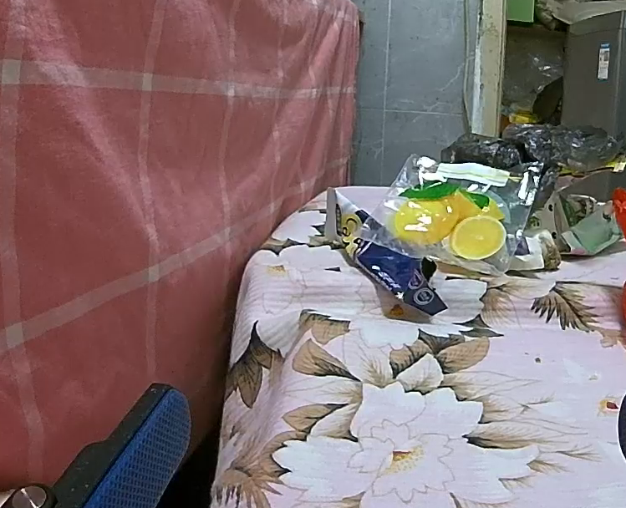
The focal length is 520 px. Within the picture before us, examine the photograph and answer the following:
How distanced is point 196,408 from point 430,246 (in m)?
0.20

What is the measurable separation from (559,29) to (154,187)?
1.96m

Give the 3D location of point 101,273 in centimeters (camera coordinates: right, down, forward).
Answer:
(-10.7, 1.0, 24.2)

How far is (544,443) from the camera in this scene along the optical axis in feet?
0.62

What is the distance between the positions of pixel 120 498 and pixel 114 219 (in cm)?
18.6

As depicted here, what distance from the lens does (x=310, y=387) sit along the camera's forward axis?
23.9 cm

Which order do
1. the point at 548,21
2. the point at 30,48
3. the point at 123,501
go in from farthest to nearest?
1. the point at 548,21
2. the point at 30,48
3. the point at 123,501

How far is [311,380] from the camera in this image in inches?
9.60

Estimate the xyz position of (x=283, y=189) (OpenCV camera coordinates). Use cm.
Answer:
(-2.9, -6.3, 50.4)

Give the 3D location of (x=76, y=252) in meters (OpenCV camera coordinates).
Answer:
(-0.111, 0.000, 0.222)

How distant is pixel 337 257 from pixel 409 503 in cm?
23.3

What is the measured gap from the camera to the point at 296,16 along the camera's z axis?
46.1 cm

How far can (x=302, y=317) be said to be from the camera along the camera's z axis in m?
0.30

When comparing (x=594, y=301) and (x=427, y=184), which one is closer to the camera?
(x=594, y=301)

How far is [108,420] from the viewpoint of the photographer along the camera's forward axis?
253mm

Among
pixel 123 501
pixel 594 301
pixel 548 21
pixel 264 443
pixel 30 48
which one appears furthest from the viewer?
pixel 548 21

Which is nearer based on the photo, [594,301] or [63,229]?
[63,229]

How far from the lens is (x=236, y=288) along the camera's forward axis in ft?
1.29

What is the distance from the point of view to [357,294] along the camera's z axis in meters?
0.33

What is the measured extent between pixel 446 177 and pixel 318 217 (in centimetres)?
14.3

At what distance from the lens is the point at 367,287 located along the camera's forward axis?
33.4cm

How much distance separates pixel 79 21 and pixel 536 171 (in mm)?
324

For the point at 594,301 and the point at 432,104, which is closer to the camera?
the point at 594,301
